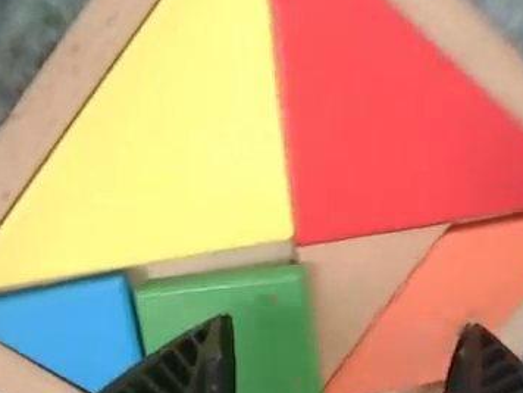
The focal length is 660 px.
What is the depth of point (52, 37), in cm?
13.3
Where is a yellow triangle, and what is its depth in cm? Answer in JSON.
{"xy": [165, 170], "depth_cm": 13.6}
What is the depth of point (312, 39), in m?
0.133
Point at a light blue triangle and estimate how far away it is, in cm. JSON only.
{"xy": [77, 327], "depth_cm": 14.0}
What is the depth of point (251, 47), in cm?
13.3
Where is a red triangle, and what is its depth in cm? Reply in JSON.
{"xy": [400, 146], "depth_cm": 14.0}
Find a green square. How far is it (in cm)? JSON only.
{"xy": [279, 389], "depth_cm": 14.6}
